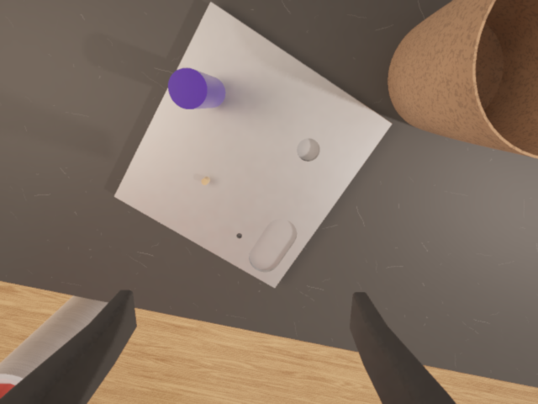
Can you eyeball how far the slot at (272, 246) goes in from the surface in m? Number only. 0.004
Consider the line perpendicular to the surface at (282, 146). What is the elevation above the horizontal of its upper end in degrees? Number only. 90
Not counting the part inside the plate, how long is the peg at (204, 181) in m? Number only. 0.008
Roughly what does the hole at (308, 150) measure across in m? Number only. 0.020
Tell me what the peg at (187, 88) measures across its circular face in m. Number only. 0.025
